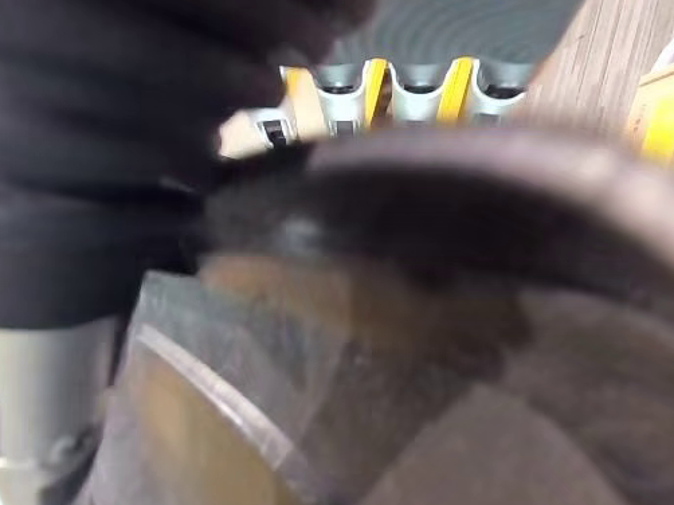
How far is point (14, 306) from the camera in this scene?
6.4 cm

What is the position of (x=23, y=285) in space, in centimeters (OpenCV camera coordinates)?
(-4.5, 0.5, 6.3)

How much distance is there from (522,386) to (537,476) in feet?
0.08

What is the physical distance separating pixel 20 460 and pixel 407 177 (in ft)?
0.37

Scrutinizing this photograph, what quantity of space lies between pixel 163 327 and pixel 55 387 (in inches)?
1.51

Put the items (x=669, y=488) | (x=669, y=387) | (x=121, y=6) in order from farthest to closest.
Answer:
(x=669, y=387), (x=669, y=488), (x=121, y=6)

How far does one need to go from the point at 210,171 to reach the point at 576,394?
0.10 meters

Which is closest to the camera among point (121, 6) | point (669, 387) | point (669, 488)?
point (121, 6)

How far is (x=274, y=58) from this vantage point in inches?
2.39

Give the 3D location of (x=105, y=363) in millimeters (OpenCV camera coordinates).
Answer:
(-48, 23, 89)

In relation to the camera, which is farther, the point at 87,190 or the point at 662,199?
the point at 662,199

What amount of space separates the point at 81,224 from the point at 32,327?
0.02 metres

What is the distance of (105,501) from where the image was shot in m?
0.12

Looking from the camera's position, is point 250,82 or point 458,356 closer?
point 250,82

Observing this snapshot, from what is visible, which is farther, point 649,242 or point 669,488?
point 649,242

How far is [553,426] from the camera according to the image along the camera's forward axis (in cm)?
10.9

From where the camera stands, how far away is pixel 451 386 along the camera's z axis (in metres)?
0.12

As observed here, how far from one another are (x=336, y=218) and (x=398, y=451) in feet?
0.22

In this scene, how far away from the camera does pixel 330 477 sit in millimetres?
124

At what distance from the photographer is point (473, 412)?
0.11m

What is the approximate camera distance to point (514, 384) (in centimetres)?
10.9

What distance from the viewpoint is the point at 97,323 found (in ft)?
0.28

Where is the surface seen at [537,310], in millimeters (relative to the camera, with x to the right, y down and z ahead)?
(58, 17, 120)
